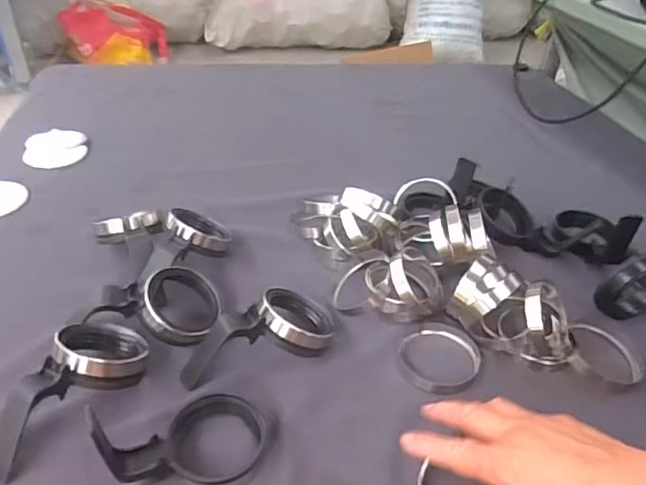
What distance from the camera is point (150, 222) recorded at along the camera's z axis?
55.8cm

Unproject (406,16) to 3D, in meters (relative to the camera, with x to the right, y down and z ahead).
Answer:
(0.379, -1.029, 2.462)

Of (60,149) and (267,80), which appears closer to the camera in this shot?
(60,149)

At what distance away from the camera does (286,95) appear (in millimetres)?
970

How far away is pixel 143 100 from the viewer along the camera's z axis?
88.9cm

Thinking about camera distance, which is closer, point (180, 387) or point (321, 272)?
point (180, 387)

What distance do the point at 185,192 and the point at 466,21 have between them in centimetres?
201.8

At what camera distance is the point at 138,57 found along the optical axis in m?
2.213

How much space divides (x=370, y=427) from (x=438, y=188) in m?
0.298

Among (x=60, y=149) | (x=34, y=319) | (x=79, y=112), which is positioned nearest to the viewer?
(x=34, y=319)

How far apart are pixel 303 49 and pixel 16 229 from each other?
2.142 metres

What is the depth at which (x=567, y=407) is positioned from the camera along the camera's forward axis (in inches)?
18.38

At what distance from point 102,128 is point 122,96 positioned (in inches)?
4.31

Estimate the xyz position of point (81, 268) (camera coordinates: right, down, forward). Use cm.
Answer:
(-24.8, 2.7, 55.7)

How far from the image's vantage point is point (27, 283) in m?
0.533

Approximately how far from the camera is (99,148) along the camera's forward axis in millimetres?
759

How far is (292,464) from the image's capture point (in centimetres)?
39.5

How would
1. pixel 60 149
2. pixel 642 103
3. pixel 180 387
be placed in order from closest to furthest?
1. pixel 180 387
2. pixel 60 149
3. pixel 642 103

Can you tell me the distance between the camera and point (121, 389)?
1.426ft

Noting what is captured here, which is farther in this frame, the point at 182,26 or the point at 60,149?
the point at 182,26

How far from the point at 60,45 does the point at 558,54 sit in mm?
2007

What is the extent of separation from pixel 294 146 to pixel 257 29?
170.5cm

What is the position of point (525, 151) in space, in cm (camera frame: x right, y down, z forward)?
(30.4, -13.6, 80.9)
